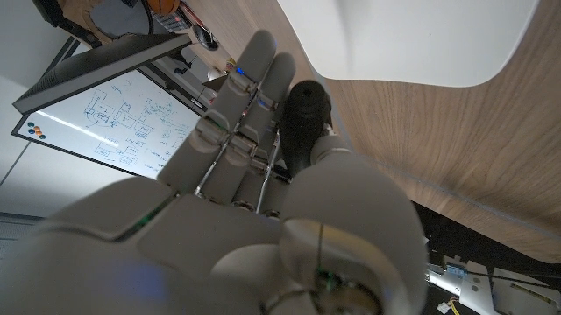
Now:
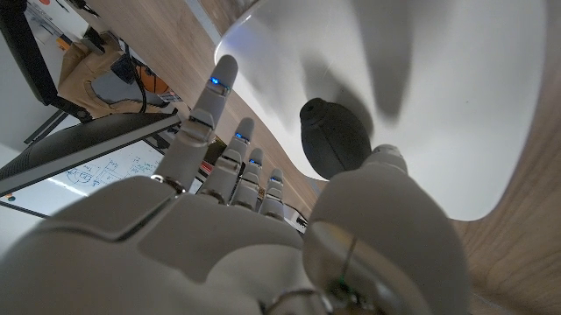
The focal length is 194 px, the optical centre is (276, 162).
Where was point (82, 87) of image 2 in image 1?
[82, 18]
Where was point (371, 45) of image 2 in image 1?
out of view
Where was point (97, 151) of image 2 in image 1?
[115, 70]
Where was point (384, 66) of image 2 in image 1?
out of view
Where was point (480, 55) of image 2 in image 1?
out of view
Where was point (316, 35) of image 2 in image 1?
out of view
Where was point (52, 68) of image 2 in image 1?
out of view
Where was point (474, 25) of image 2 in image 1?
out of view
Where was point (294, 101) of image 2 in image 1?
out of view
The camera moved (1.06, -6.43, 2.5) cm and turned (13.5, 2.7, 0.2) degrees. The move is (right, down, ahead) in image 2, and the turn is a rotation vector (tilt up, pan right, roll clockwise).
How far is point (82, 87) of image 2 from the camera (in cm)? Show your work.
Match in image 1: (82, 18)
Lens distortion: small, but non-square pixels can throw off triangulation
Depth by eye ≈ 125.4 cm
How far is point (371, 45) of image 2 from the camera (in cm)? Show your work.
Match in image 1: out of view, so can't triangulate
Depth by eye ≈ 10.0 cm
